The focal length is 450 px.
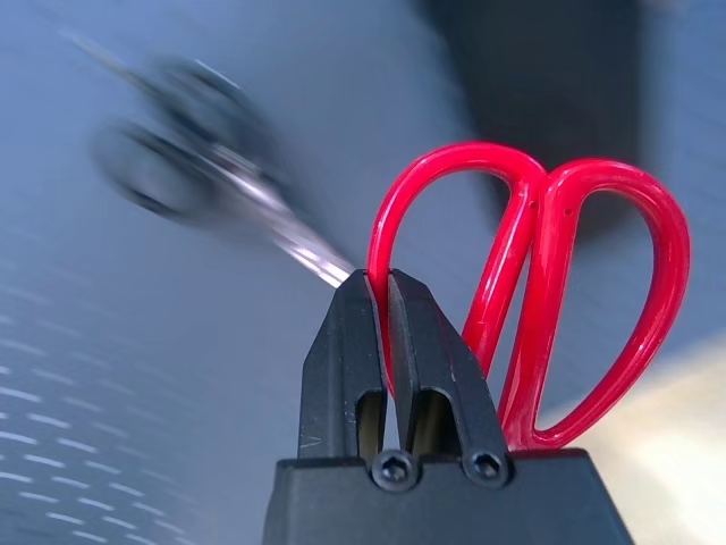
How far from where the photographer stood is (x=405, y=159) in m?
0.241

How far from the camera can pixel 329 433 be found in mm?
79

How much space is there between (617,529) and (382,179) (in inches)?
8.02

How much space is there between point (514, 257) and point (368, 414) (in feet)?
0.203

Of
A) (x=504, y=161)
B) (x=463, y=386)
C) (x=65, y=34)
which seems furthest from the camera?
(x=65, y=34)

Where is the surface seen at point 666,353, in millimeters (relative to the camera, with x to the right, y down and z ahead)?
(210, 54, 308)

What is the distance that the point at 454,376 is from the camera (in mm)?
89

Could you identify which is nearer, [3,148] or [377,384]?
[377,384]

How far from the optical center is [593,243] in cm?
27.1

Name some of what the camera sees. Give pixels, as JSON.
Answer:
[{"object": "red-handled scissors", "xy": [667, 273]}]

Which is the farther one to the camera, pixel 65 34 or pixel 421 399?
pixel 65 34

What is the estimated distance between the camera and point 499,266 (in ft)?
0.404

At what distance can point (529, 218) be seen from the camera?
12.2 cm

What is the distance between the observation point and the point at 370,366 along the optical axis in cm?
9.2

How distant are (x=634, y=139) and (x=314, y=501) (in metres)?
0.267

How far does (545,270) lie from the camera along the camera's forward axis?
0.387 feet

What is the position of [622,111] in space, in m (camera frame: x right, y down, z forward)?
(0.141, -0.089, 0.242)
